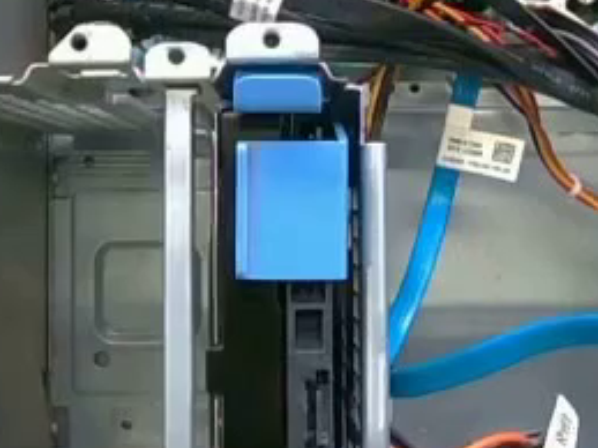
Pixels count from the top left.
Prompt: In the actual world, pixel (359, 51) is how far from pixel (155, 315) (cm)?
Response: 13.1cm

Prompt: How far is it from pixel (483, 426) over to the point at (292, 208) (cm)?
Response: 19.1cm

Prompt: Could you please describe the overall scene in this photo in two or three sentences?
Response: The photo looks into a metal enclosure that appears to be the inside of a computer or similar electronic equipment. A bright blue block-shaped part sits near the middle, above a dark slot-like component and between silver metal rails. Blue cables run along the right side, and bundles of dark and coloured wires cross the top.

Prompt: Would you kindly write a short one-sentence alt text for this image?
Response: Inside of a metal electronics case with a blue block-shaped part, silver rails, and assorted cables.

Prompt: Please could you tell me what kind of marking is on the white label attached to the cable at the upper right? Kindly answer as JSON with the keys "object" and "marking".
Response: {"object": "white label on the cable", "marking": "small dark printed text and a square matrix-style code"}

